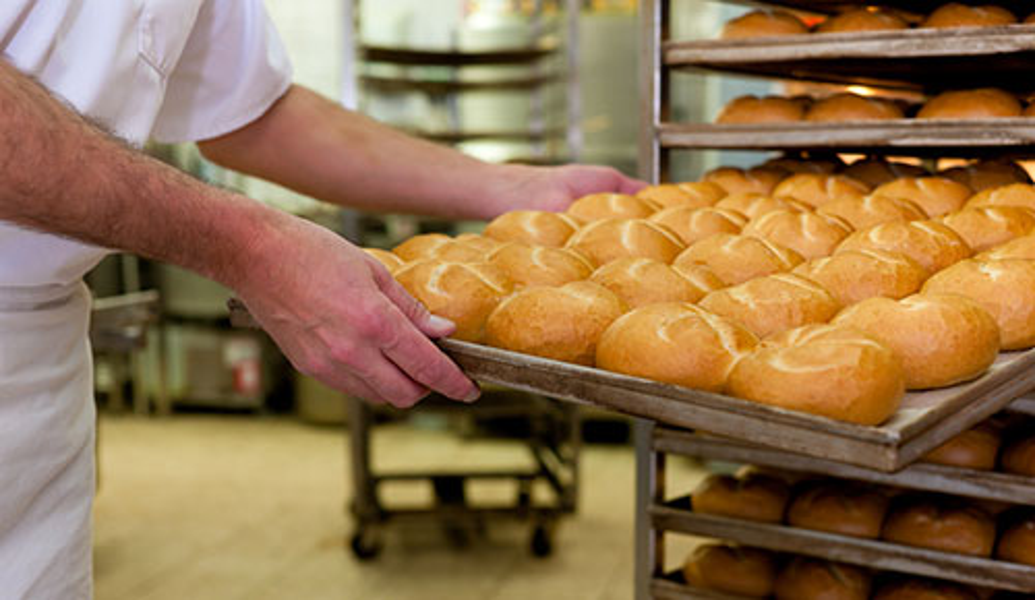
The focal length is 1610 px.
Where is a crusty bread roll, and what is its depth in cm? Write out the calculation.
Location: (822, 375)
Endpoints: (733, 367), (903, 381)
Span in pixels = √((903 − 733)² + (381 − 367)²) = 171 px
Real span ≈ 10.0 cm
Distance = focal length × real span / span in pixels = 1610 × 10.0 / 171 = 94.2 cm
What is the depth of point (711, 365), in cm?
100.1
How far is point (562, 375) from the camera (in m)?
0.996
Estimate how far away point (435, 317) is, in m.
1.075
